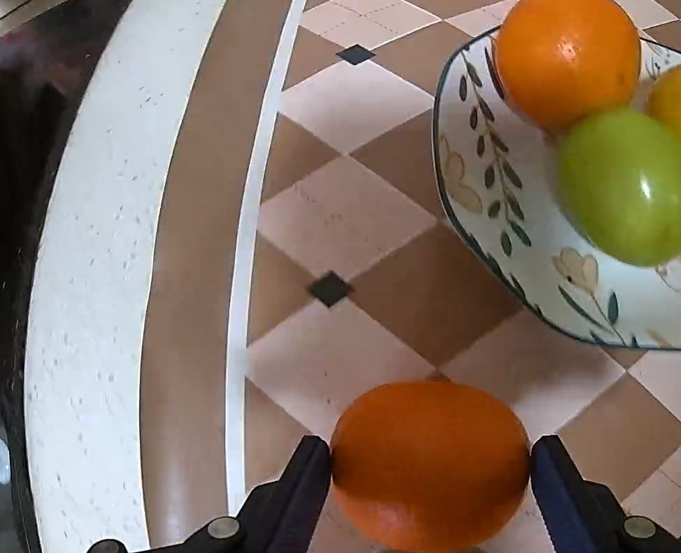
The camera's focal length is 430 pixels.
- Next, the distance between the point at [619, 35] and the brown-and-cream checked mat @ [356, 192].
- 12.6 centimeters
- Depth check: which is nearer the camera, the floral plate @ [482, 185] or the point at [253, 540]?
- the point at [253, 540]
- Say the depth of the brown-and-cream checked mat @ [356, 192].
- 17.9 centimeters
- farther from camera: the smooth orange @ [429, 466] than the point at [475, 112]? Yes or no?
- no
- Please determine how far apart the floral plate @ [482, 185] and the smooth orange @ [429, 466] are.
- 10.9 centimeters
